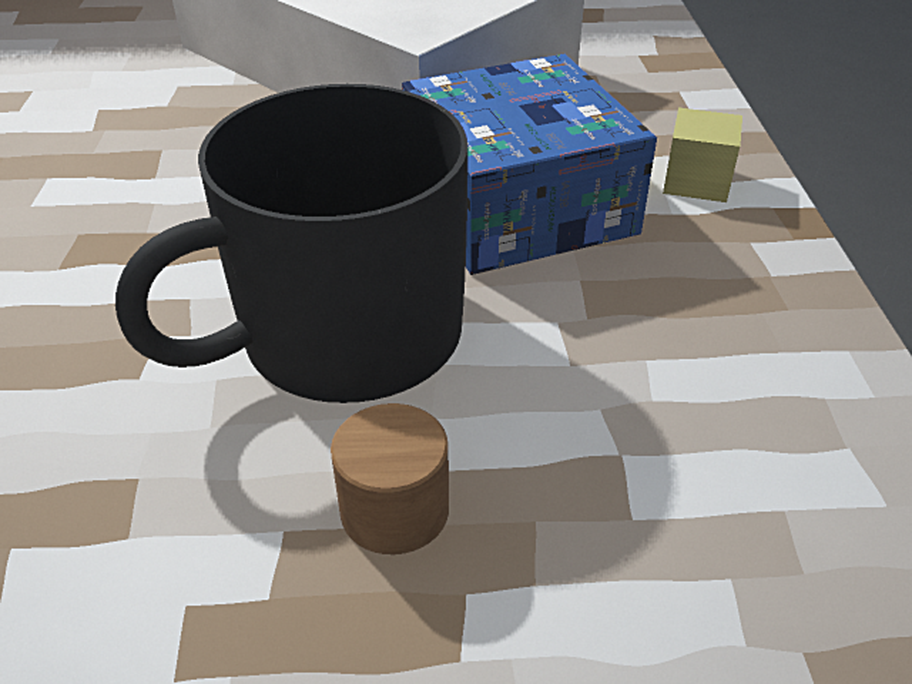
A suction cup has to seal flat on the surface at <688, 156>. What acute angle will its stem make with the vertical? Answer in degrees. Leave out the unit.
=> 90
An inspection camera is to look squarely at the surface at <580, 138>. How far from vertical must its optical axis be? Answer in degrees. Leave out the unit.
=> 0
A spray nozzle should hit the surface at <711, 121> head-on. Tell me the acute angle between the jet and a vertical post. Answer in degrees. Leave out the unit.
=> 0
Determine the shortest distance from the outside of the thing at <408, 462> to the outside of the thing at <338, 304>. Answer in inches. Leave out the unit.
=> 1.3
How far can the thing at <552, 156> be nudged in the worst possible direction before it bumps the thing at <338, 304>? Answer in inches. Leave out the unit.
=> 0.5
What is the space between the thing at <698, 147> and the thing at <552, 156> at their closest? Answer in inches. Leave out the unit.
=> 1.1
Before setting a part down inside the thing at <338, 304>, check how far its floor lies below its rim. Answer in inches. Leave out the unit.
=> 3.0
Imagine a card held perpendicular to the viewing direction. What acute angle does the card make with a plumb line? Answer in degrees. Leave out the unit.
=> 42
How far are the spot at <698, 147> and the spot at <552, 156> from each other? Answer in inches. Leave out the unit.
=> 3.6
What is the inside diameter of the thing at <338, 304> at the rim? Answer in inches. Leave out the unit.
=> 3.5
